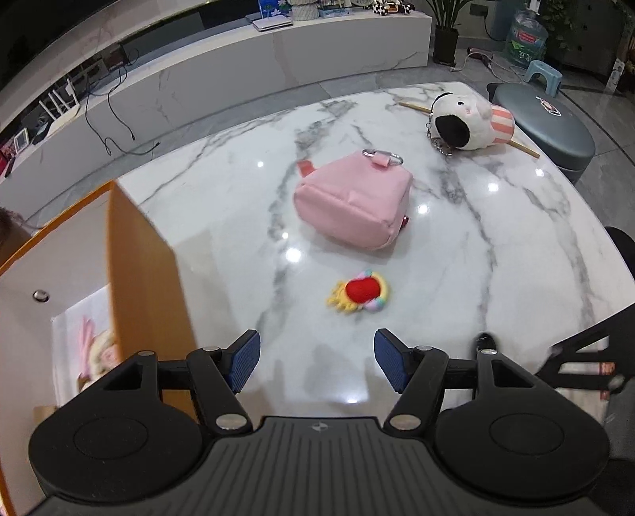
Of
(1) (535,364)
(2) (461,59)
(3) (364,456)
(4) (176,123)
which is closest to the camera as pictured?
(3) (364,456)

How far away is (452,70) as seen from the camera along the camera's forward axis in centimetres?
125.7

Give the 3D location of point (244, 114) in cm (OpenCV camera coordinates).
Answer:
(-30.9, -61.5, 107.4)

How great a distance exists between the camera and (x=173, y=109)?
1.02m

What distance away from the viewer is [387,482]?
0.134ft

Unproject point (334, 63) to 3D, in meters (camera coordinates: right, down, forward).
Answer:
(0.068, -0.954, 1.168)

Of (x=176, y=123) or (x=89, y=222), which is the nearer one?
(x=89, y=222)

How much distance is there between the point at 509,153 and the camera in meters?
0.34

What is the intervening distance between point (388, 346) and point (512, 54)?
2.42m

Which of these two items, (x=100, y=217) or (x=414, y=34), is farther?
(x=414, y=34)

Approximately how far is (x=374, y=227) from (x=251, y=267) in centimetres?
11.6

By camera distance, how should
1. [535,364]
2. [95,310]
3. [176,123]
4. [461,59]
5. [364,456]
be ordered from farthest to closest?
[461,59] → [176,123] → [95,310] → [535,364] → [364,456]

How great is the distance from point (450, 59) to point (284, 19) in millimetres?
999

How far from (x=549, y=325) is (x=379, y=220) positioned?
0.20 meters

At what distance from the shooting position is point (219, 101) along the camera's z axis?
1.10 metres

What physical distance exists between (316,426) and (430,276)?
0.22m

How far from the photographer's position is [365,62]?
1.22 metres

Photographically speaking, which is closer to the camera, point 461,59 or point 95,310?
point 95,310

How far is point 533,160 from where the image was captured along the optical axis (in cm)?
33.1

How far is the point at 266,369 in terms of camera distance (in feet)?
0.73

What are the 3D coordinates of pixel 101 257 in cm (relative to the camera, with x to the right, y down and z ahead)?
(-22.5, -0.9, 24.5)

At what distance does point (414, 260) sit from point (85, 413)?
260mm

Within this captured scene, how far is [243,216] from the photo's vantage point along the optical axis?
29.5 cm
